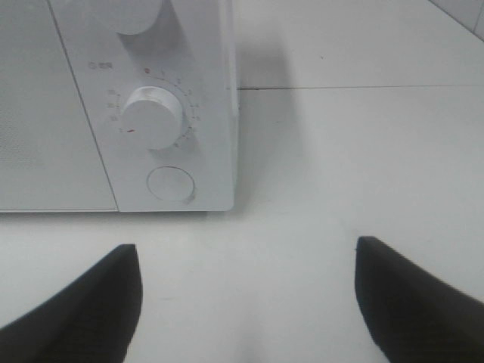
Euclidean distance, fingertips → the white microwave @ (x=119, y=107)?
approx. 17.3 cm
